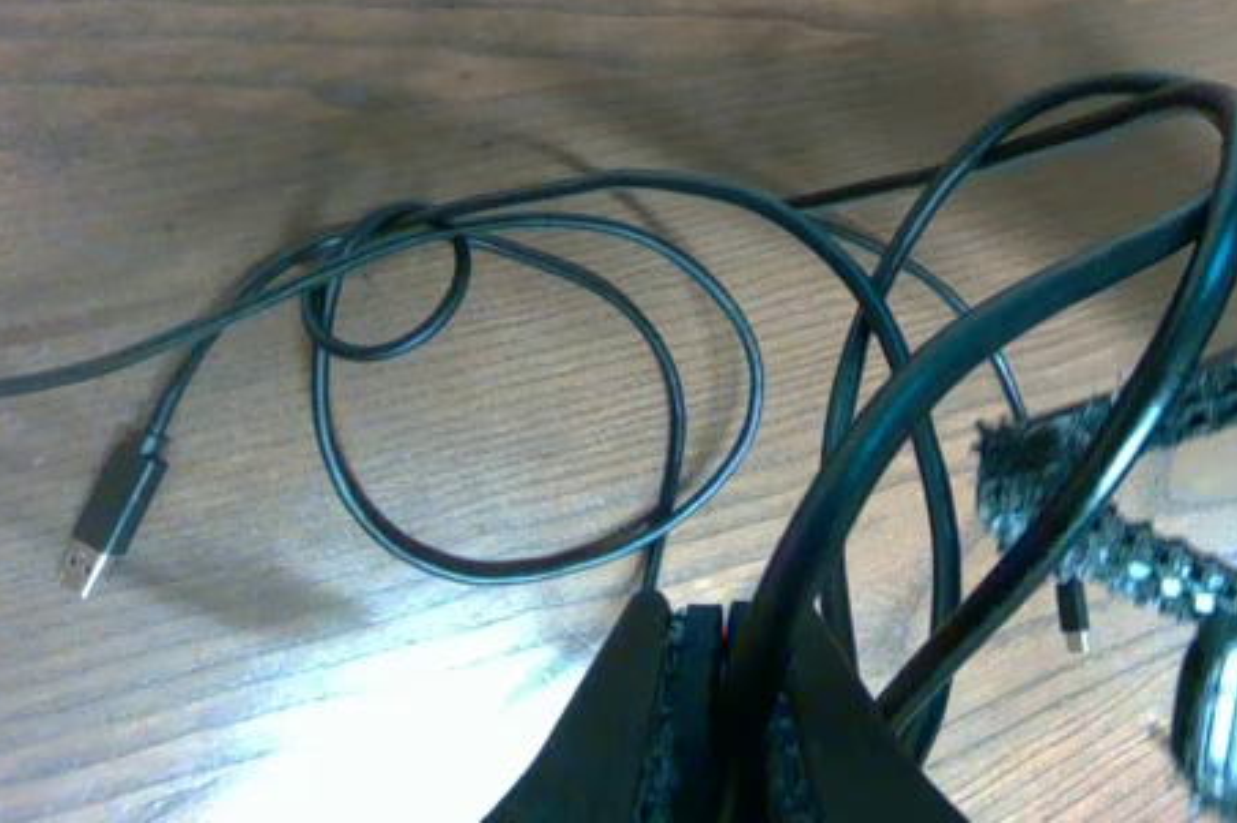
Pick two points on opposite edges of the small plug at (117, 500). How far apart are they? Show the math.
Physical size: about 4.4 cm
Edges: (74, 588), (150, 436)
Size in the image = sqrt((150 - 74)^2 + (588 - 436)^2) = 170 px
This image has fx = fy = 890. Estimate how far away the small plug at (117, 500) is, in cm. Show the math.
Depth = focal length * physical size / size in the image = 890 * 4.4 / 170 = 23.0 cm
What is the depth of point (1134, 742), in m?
0.351
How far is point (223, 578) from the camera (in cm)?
25.1
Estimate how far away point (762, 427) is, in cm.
31.5
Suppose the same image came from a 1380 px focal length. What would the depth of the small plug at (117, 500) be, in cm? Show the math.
Depth = focal length * physical size / size in the image = 1380 * 4.4 / 170 = 35.7 cm
